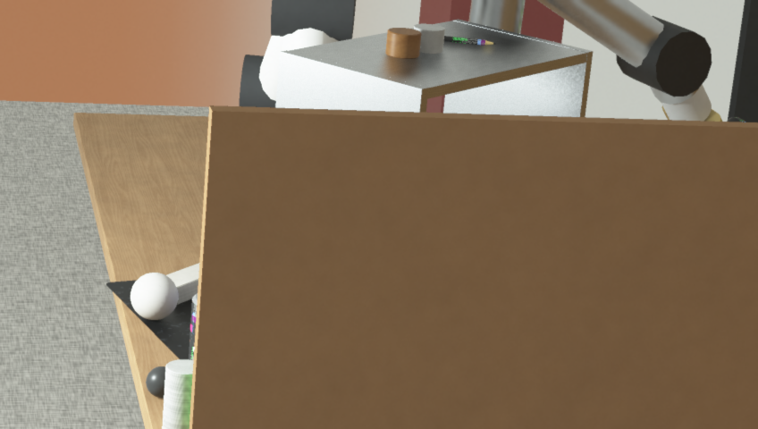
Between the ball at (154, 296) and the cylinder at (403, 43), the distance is fifty-six centimetres.
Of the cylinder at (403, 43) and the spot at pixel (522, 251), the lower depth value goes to the spot at pixel (522, 251).
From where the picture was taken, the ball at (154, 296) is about two hundred seventy-one centimetres away.
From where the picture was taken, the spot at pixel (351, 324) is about one hundred ninety-five centimetres away.
